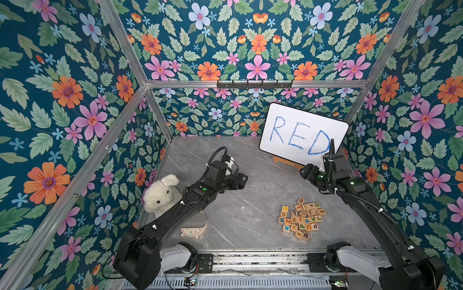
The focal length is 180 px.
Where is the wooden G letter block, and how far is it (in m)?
(301, 200), 0.906 m
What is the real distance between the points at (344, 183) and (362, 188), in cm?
5.0
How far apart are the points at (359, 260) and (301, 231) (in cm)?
28.5
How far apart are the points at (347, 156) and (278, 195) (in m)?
0.581
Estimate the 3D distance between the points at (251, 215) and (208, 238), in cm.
22.9
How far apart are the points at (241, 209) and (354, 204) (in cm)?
54.1
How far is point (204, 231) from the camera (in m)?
0.826
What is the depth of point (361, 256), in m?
0.553
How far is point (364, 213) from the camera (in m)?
0.486
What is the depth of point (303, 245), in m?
0.804
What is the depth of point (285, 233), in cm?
83.2
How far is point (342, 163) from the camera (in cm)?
57.5
